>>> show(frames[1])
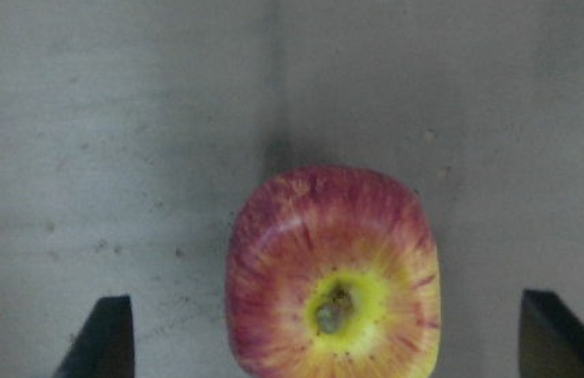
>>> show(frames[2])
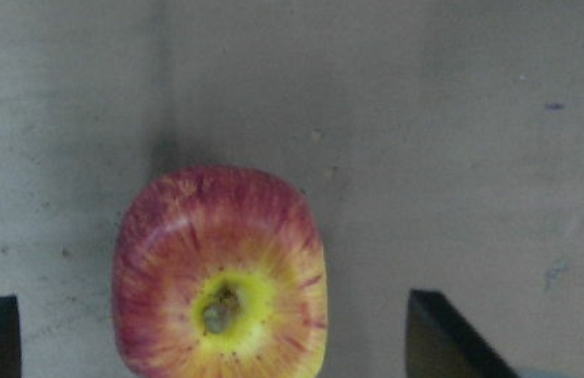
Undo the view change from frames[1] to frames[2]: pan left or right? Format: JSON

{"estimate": "left"}

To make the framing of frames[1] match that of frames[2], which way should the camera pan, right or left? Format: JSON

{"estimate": "right"}

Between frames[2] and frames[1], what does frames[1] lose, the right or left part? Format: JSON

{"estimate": "right"}

